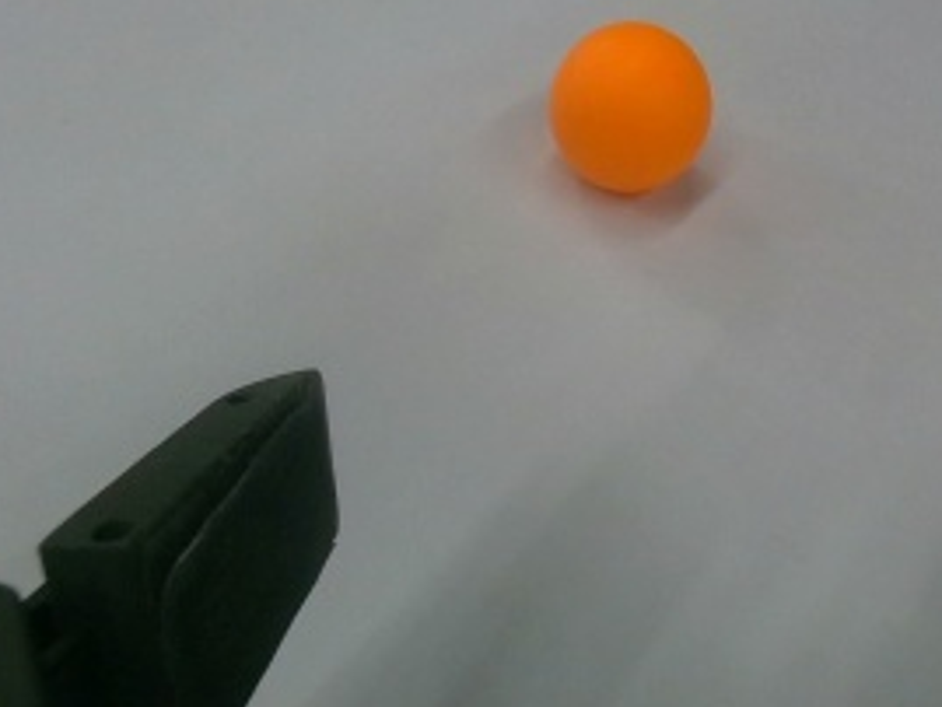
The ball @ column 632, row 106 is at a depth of 0.17 metres.
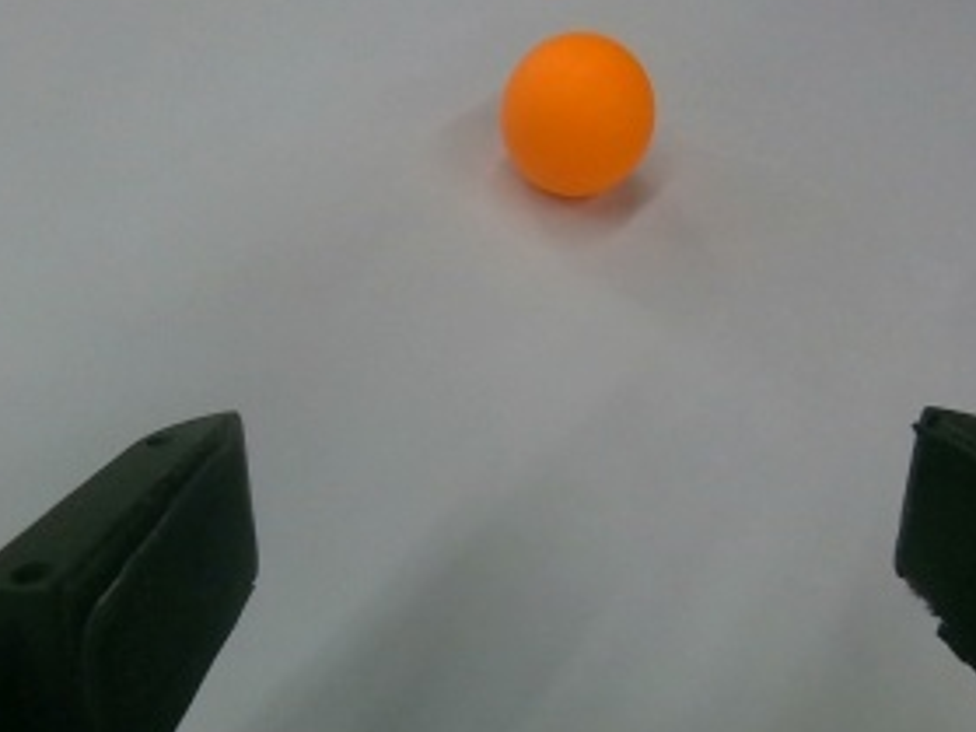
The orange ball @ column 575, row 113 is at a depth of 0.18 metres.
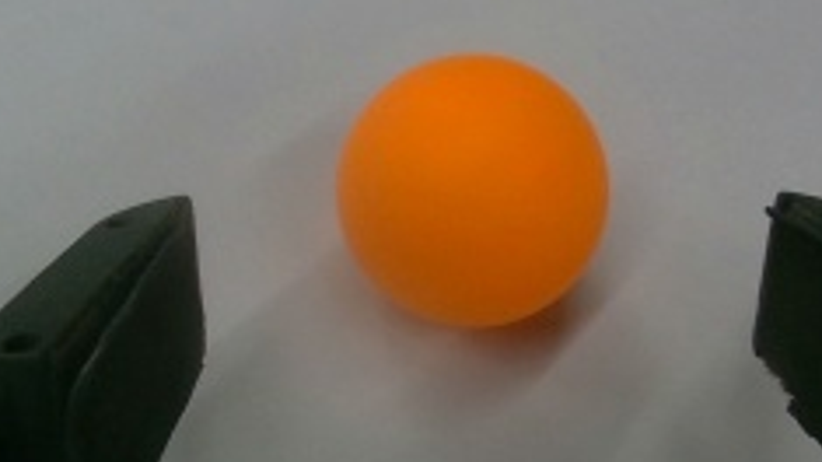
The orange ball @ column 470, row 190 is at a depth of 0.10 metres.
